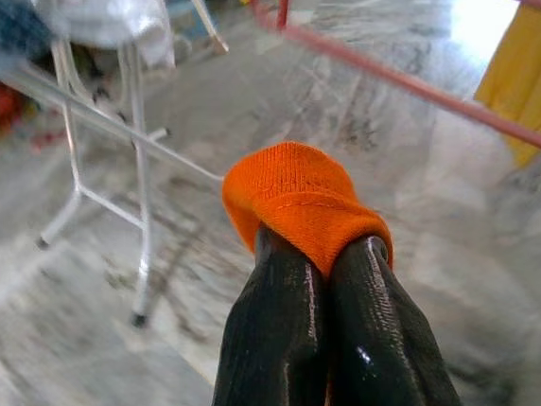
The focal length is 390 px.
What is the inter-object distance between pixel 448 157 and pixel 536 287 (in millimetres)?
422

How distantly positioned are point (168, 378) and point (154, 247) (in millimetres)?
364

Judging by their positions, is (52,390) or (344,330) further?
(52,390)

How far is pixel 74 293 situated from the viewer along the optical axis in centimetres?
102.0

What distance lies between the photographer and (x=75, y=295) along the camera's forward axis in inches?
39.98

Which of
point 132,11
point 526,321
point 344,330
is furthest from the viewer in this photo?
point 526,321

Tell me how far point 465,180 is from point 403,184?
0.17 m

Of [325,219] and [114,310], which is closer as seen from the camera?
[325,219]

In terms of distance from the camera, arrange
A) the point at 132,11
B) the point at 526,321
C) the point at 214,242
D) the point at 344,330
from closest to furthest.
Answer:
the point at 344,330
the point at 132,11
the point at 526,321
the point at 214,242

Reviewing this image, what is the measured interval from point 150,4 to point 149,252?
0.60m

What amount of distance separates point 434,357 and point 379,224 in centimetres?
2.9

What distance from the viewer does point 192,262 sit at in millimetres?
1019

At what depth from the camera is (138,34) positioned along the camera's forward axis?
0.50 meters

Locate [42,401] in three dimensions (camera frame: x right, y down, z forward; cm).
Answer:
(-50.4, 43.9, 85.8)

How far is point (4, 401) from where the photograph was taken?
0.87 m

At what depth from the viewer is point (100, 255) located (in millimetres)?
1092

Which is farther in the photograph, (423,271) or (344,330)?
(423,271)

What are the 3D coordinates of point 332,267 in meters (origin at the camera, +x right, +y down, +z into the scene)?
(0.011, 0.012, 0.069)

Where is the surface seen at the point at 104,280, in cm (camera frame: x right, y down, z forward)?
(-44.1, 20.7, 103.0)

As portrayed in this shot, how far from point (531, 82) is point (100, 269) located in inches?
47.62

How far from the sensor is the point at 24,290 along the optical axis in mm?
1058

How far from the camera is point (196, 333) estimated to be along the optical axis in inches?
35.07

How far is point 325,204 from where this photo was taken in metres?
0.08
